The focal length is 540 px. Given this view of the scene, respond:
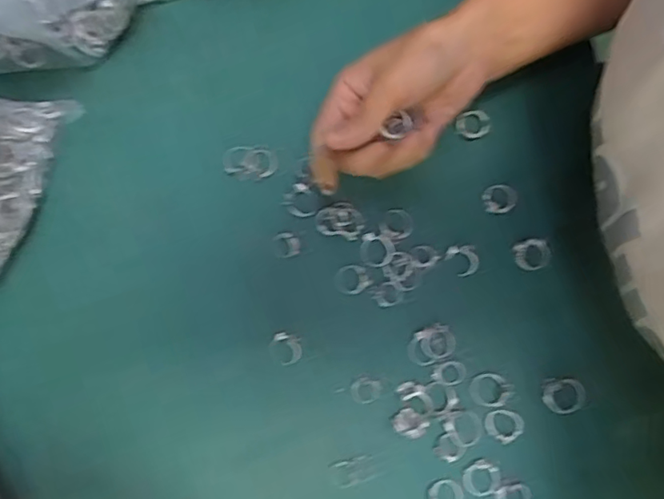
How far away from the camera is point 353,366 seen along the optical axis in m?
0.377

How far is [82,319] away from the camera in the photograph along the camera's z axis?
393mm

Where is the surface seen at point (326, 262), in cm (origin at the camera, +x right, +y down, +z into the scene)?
(-0.4, 0.9, 39.0)

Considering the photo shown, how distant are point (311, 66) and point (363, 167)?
0.149 metres

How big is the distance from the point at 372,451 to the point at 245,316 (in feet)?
0.429

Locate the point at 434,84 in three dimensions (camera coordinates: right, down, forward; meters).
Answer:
(0.062, -0.099, 0.325)

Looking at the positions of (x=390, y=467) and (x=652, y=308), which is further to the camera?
(x=390, y=467)

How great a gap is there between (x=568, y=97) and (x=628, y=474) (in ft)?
0.918

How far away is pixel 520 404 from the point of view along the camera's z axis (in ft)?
1.213

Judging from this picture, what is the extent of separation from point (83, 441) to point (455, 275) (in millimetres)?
287

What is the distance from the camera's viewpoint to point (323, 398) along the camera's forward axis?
1.235ft

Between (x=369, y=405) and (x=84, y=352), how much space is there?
0.691ft

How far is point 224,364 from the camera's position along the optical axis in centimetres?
39.2

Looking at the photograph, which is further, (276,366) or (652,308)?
(276,366)

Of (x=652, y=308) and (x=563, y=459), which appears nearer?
(x=652, y=308)

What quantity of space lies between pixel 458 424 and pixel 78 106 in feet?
1.199

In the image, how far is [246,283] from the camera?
404 millimetres

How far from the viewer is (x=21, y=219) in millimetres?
378

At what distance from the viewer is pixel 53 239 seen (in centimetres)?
40.0

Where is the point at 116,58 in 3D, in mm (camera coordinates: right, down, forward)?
(-170, -150, 421)

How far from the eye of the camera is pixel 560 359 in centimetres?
37.7
